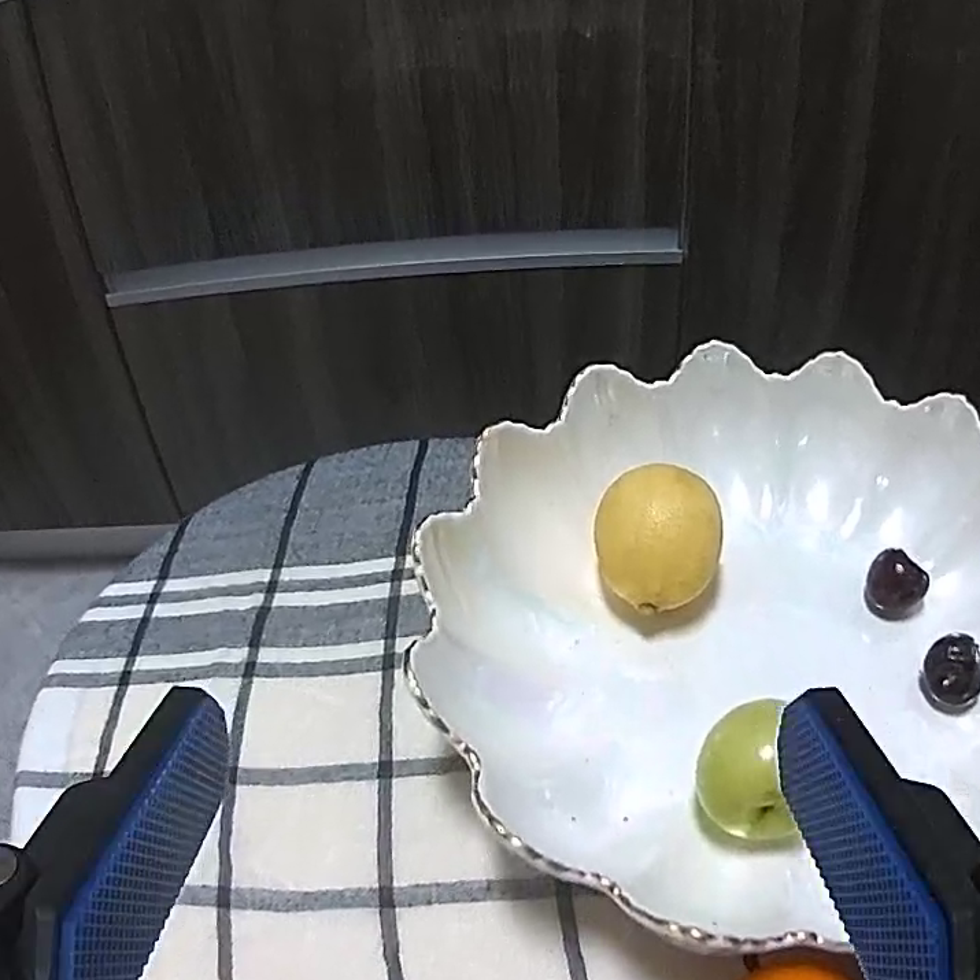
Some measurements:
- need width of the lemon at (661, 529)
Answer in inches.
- 2.0 inches.
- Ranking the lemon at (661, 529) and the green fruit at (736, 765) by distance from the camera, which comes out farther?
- The lemon.
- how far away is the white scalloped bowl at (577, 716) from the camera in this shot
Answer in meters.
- 0.321 meters.
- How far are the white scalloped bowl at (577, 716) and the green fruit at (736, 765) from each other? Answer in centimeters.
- 8.1 centimeters.
